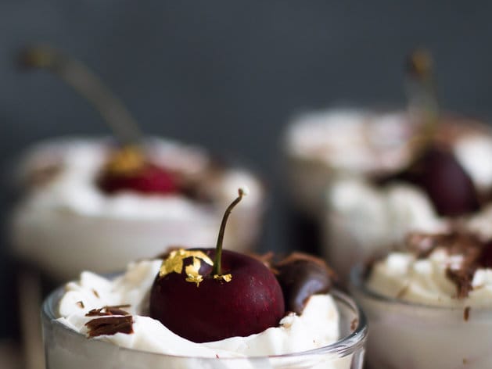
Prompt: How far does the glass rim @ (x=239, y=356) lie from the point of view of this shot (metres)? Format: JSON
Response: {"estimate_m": 0.463}

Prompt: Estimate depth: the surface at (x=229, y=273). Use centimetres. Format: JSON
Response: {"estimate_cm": 47.2}

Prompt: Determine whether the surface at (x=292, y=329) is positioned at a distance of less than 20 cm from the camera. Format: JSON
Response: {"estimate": false}

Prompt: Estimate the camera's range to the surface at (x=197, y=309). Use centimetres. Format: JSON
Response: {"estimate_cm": 46.7}

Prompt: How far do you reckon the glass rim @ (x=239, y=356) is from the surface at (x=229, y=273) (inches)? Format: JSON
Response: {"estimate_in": 0.8}

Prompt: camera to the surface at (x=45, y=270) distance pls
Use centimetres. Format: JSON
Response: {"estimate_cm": 61.0}

